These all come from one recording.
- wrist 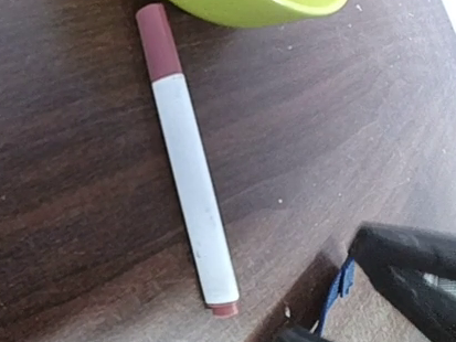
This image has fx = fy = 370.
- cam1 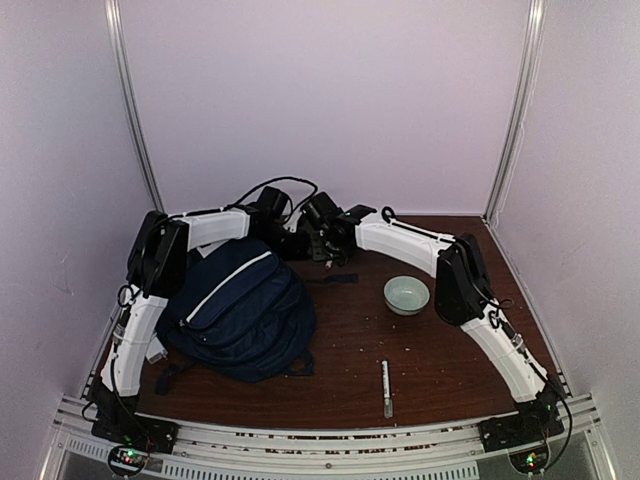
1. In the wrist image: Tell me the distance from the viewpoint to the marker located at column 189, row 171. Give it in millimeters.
137
